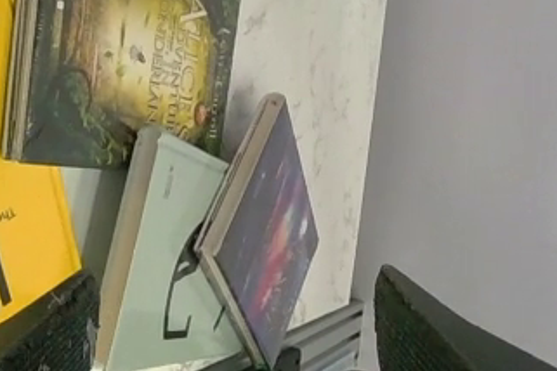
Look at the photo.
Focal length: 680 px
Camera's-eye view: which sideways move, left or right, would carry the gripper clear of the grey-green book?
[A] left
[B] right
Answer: [B]
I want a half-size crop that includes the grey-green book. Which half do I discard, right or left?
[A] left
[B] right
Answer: [B]
